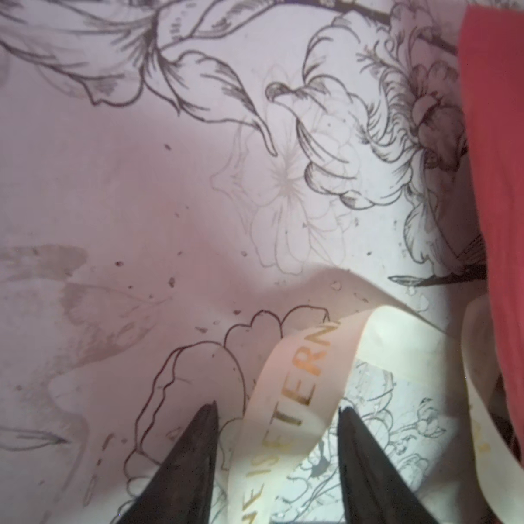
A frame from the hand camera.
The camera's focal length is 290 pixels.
**how far the cream lettered ribbon near (424,361) from gripper fingers**
8.1 centimeters

**Check the wrist cam and decide if the hand goes up or down to aim at the paper near (159,186).**
Up

**Given the gripper's current pointing direction, how far ahead of the fingertips is the paper near (159,186)?**
2.4 centimeters

**The gripper must shift which way to line up with the paper near (159,186), left or right?**
Left

